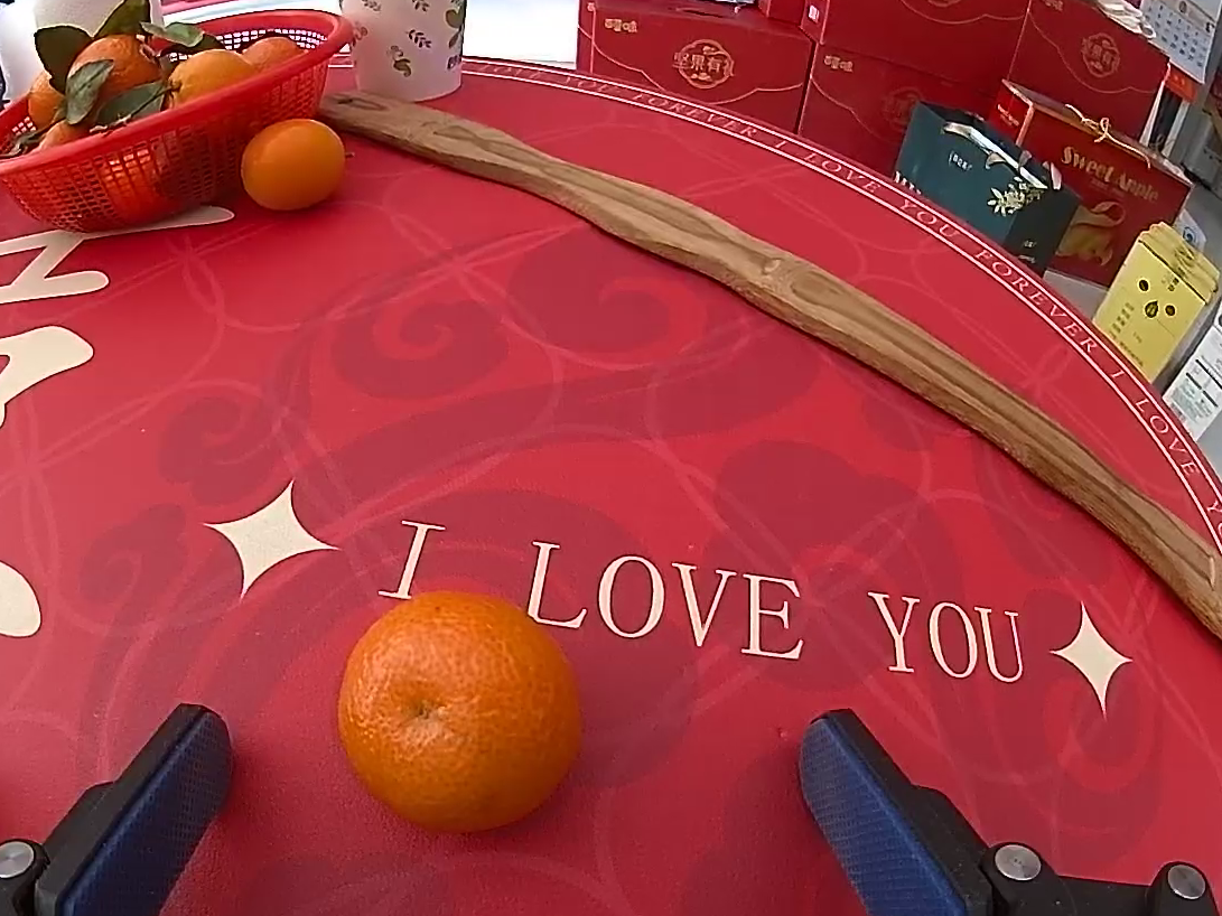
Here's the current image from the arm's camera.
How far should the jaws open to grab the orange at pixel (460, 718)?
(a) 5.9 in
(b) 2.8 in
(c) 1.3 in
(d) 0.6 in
(c) 1.3 in

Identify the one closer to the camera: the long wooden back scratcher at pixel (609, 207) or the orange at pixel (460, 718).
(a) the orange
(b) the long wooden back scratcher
(a) the orange

